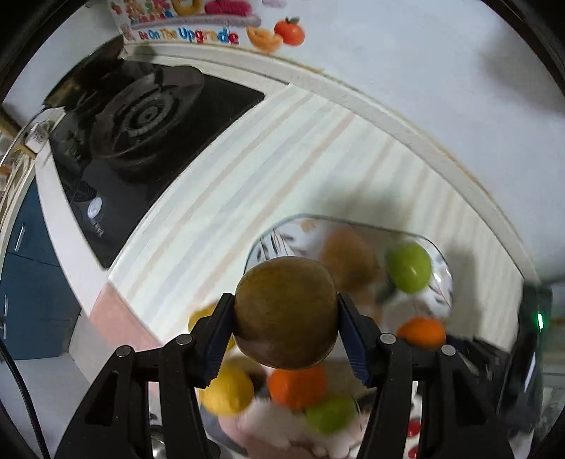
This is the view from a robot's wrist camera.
how much farther the flowered plate at (268, 243) is than the brown kiwi-like fruit at (285, 310) (cm): 15.5
larger camera distance the point at (259, 326) or the black gas stove at (141, 117): black gas stove at (141, 117)
the striped counter at (282, 148) depth value (cm): 30.4
